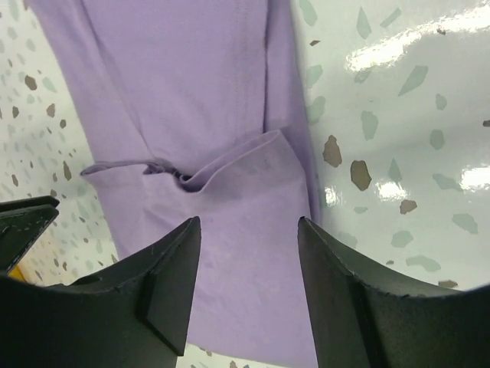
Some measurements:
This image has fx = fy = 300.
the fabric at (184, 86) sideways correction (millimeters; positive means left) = +50
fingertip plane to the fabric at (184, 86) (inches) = 5.0
